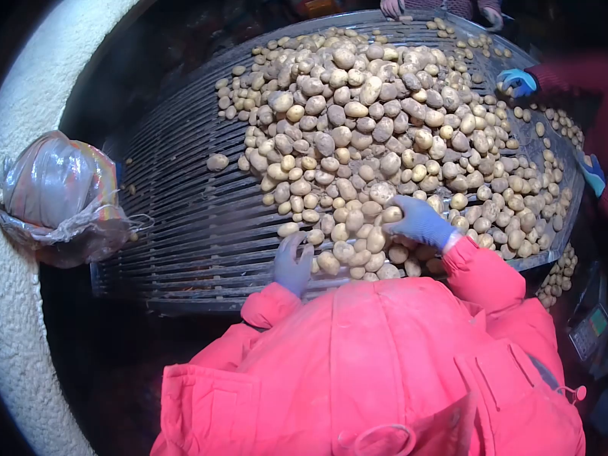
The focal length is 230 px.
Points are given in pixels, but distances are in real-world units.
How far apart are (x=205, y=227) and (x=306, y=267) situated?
417 millimetres

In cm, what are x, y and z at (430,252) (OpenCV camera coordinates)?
(28.6, 5.4, 47.6)

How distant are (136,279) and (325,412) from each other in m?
1.048

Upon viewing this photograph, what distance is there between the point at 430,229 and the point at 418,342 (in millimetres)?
260

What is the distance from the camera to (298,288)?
0.438 m

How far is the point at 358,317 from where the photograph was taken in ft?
0.712

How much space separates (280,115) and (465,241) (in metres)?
0.500

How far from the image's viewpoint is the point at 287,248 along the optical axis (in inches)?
18.57

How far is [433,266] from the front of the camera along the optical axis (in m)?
0.474

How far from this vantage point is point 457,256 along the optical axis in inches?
12.64

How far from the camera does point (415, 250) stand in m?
0.490

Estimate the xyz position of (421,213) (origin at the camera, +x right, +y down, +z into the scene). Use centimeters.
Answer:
(21.3, -2.8, 38.9)

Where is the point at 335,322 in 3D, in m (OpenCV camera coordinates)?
(0.030, 0.094, 0.217)

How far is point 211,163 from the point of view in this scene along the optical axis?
670 mm

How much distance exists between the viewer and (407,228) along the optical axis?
0.397 m

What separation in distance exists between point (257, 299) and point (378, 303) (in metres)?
0.251

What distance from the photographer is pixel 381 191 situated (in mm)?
488
